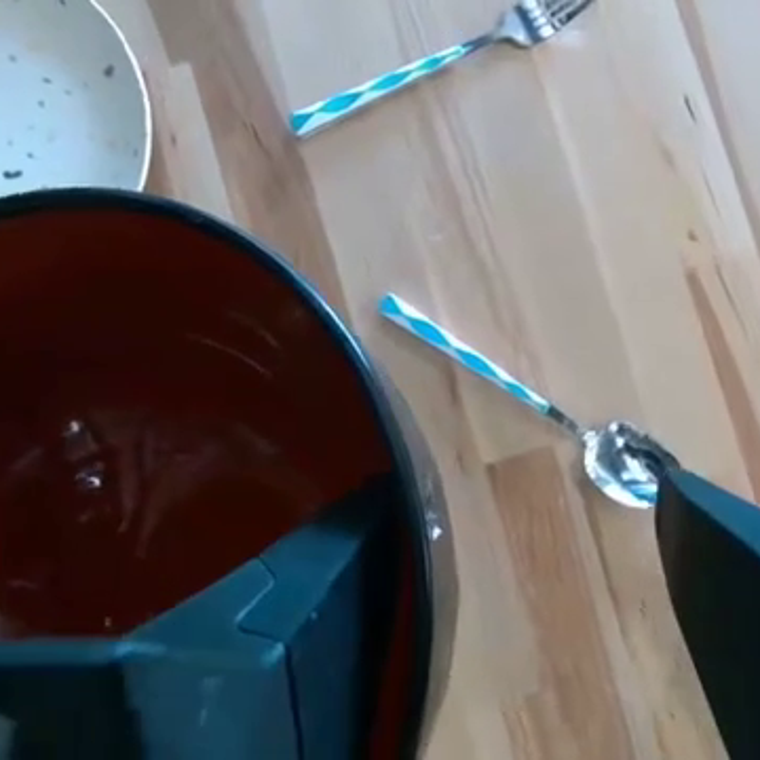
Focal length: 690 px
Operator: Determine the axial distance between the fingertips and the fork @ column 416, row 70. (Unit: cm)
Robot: 31.5
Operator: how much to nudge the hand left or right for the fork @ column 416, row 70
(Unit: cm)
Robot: 4.4 left
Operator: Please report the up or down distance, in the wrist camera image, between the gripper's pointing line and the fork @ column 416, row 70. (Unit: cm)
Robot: 8.2 up
